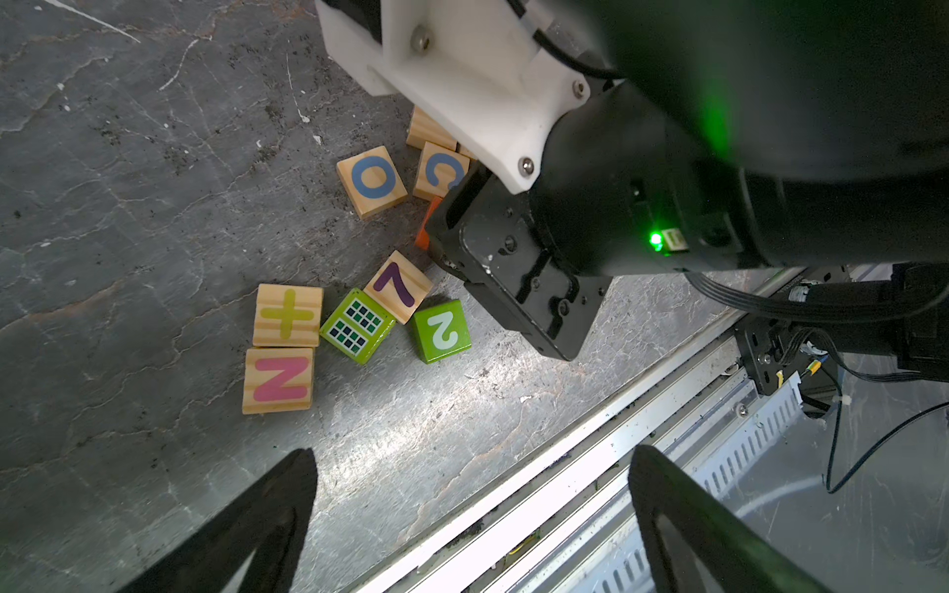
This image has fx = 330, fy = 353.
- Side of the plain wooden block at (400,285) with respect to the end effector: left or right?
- The answer is left.
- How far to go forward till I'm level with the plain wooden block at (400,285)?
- Estimated 4.2 inches.
